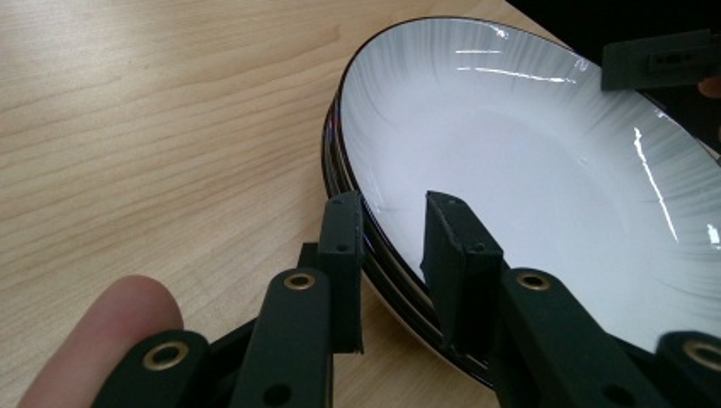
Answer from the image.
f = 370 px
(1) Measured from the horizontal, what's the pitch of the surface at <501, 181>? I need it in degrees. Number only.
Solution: 6
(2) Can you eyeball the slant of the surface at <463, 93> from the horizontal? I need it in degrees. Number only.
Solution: 25
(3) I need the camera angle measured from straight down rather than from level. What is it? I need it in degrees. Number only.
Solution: 38
